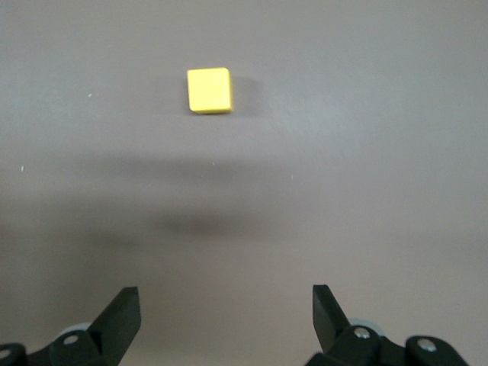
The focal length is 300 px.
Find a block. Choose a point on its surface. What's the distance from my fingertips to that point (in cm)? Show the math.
Where the fingertips would meet: at (226, 291), depth ≈ 16.4 cm
Block: at (209, 84), depth ≈ 36.1 cm
Ahead = object depth − fingertip depth = 36.1 − 16.4 = 19.7 cm
Right of the fingertips ≈ -3.4 cm
Down from the fingertips ≈ -18.2 cm
Total distance = √(ahead² + right² + down²) = √(19.7² + (-3.4)² + (-18.2)²) = 27.0 cm
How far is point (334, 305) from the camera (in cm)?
12.7
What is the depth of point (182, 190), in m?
0.428
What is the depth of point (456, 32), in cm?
38.0
